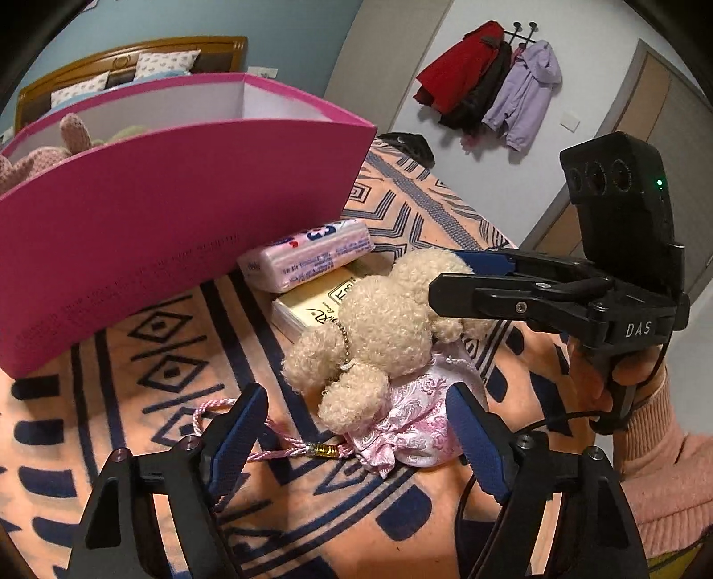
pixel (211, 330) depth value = 14.8 centimetres
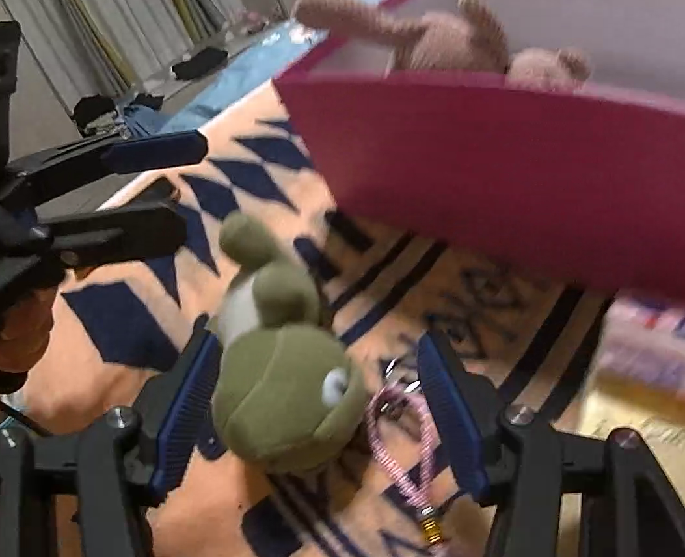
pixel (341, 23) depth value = 21.4 centimetres
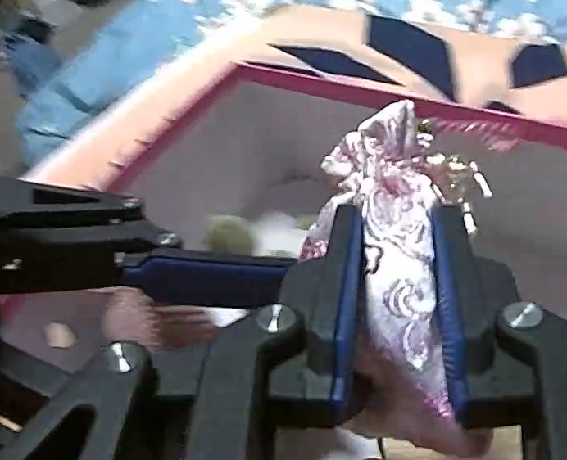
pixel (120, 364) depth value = 7.9 centimetres
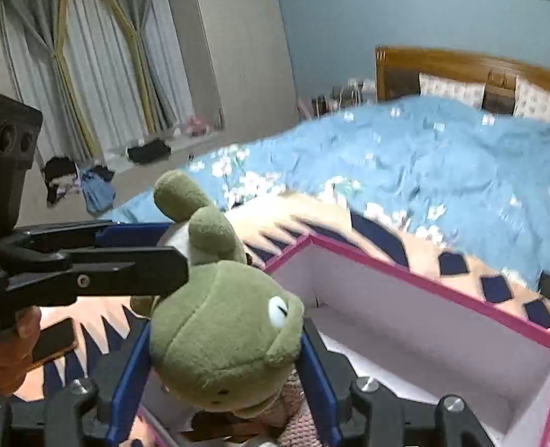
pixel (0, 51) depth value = 112.9 centimetres
